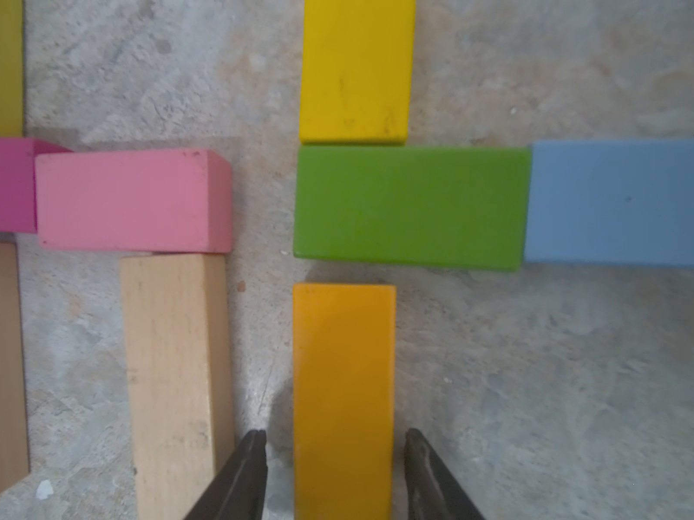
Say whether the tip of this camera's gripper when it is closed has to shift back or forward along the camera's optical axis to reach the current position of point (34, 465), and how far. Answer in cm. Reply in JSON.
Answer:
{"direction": "forward", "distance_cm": 1.8}

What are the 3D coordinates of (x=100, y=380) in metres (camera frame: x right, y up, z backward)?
(-0.096, -0.044, -0.106)

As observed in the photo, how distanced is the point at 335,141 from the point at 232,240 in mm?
47

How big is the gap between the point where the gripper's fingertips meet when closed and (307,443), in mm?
12

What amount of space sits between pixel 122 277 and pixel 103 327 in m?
0.033

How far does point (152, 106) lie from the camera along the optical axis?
103 mm

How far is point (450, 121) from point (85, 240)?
0.396ft

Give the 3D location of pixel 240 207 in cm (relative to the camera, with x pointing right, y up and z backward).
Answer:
(-3.7, 1.7, -10.0)

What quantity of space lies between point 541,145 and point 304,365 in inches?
3.28

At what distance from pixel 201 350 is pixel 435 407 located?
0.253 feet

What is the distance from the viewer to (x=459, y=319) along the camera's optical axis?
94mm

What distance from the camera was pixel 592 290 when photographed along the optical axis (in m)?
0.091

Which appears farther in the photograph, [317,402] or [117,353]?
[117,353]

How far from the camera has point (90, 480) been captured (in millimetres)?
108

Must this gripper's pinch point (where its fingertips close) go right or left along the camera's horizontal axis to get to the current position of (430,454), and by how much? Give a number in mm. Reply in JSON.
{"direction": "right", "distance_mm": 27}

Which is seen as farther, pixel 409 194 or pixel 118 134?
pixel 118 134

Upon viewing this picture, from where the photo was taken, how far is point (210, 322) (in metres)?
0.090

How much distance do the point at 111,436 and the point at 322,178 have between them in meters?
0.123

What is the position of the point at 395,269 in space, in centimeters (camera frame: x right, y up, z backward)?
(1.6, -0.3, -9.6)

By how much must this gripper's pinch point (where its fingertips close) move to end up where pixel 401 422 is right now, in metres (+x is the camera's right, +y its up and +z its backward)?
(0.023, 0.005, -0.004)

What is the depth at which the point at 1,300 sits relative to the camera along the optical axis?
4.02 inches

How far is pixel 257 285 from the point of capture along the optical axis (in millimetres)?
100

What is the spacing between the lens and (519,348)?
9.3 cm

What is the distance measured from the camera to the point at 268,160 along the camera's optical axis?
99 millimetres

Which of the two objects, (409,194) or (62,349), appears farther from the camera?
(62,349)
